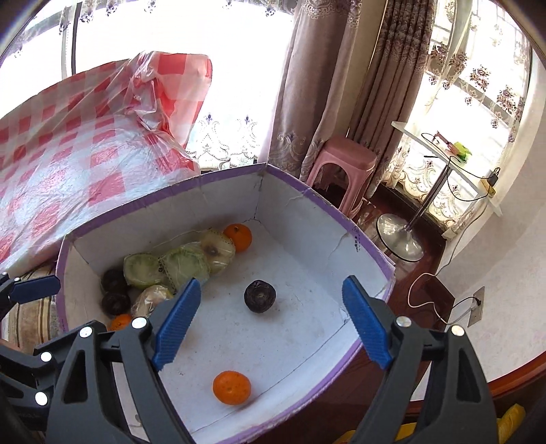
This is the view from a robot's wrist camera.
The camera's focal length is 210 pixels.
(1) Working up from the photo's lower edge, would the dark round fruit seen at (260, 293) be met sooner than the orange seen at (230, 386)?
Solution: No
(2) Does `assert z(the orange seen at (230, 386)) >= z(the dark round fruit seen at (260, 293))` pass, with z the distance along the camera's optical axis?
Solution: No
